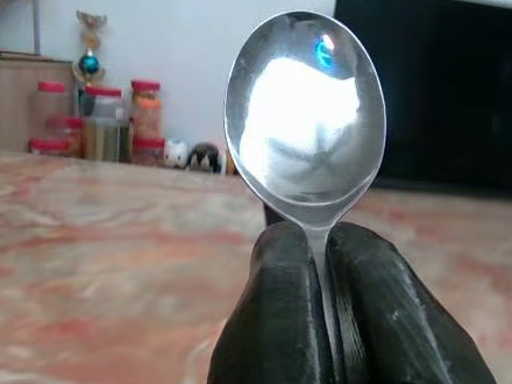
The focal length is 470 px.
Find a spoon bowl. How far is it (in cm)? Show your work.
Location: (304, 120)
Opposite edges: (226, 120), (383, 120)
Size in pixels = 383 - 226 = 157 px
Actual size ≈ 4.1 cm
Depth = focal length * actual size / size in pixels = 470 * 4.1 / 157 = 12.3 cm
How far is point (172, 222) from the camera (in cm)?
65.1
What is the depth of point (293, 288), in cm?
6.9
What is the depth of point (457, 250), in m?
0.664
